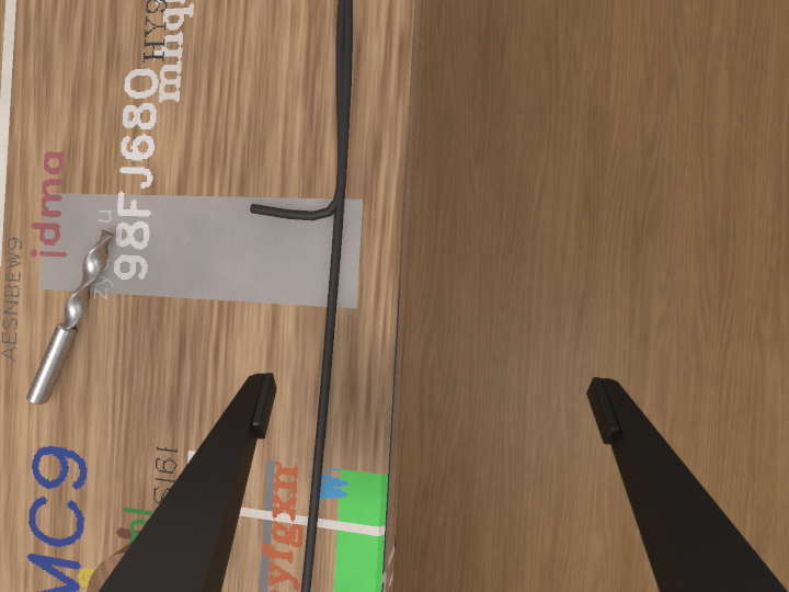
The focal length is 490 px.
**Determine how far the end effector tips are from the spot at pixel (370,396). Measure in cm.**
Around 4.9 centimeters.

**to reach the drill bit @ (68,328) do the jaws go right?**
No.

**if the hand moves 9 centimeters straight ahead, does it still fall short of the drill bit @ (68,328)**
No.

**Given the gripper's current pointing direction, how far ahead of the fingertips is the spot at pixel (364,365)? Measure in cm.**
Around 3.2 centimeters.

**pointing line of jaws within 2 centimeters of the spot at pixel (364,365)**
No.

